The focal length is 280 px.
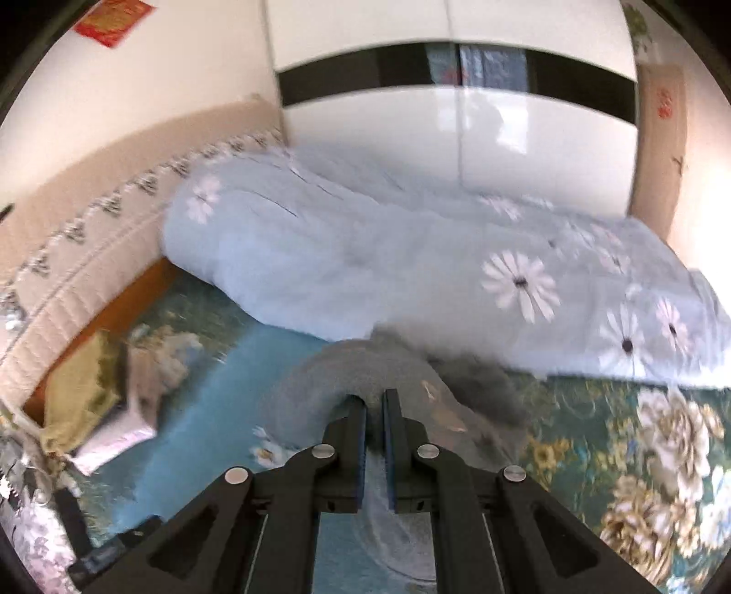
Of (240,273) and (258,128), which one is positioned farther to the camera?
(258,128)

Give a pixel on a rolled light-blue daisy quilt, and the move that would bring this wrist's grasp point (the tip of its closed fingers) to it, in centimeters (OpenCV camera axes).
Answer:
(411, 274), offset (9.6, -14.2, 51.7)

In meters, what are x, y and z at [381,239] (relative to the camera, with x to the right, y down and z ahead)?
(0.031, -0.219, 0.741)

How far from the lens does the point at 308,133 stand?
143.0 centimetres

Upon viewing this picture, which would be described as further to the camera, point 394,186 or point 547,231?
point 394,186

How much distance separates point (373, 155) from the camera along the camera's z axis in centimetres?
142.6

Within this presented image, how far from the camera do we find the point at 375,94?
1.19m

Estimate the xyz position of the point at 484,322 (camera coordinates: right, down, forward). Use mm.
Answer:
(223, 6, 515)

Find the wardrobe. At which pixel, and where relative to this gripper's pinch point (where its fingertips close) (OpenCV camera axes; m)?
[457, 128], offset (0.460, -1.049, 1.049)

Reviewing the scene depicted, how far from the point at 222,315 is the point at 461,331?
0.61 m

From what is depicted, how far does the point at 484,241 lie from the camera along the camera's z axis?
2.389 ft

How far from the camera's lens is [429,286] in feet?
2.01

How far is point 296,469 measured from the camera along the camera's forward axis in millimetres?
70

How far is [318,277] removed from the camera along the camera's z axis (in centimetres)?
65.6

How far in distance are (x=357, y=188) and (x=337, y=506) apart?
975 mm

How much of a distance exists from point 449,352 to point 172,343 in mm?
707

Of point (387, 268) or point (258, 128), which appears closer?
point (387, 268)

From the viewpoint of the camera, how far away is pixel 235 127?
1.01m

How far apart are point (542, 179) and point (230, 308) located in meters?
1.53
